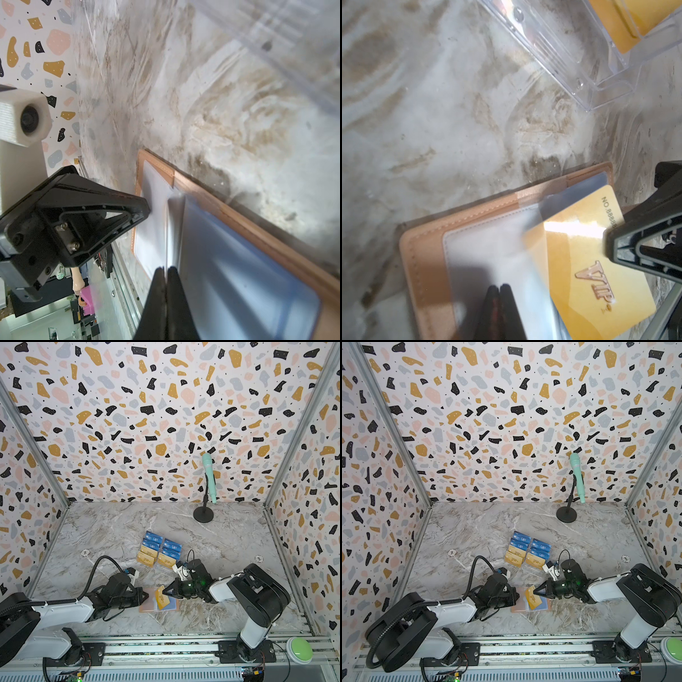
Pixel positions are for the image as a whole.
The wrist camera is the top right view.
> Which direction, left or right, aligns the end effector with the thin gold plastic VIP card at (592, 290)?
Hmm, right.
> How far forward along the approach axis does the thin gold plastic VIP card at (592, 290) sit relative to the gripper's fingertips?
Roughly 0.8 inches ahead of the tips.
